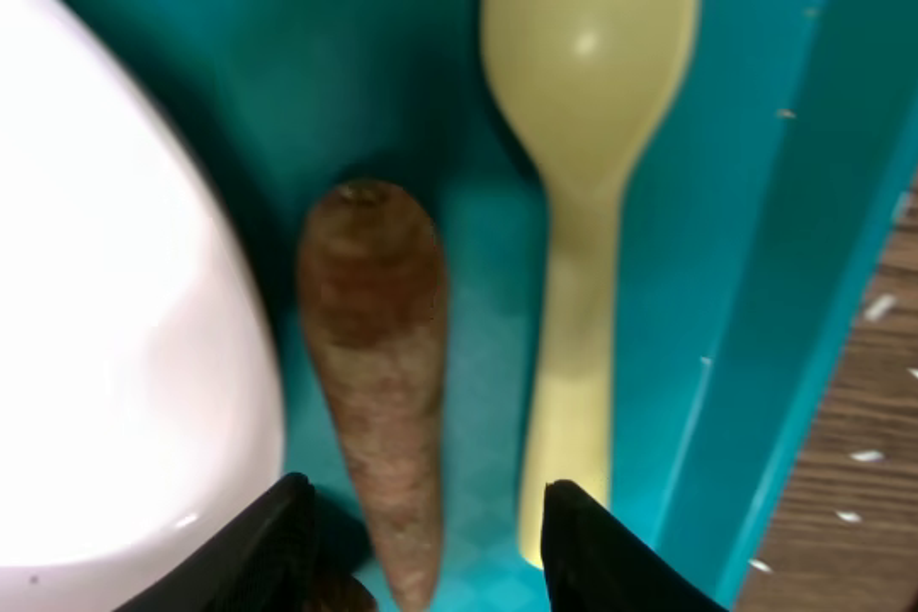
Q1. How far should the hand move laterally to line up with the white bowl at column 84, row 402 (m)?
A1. Left 0.072 metres.

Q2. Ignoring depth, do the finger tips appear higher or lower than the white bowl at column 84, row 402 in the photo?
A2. Lower.

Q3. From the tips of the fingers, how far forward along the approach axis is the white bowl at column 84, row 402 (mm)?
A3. 24 millimetres.

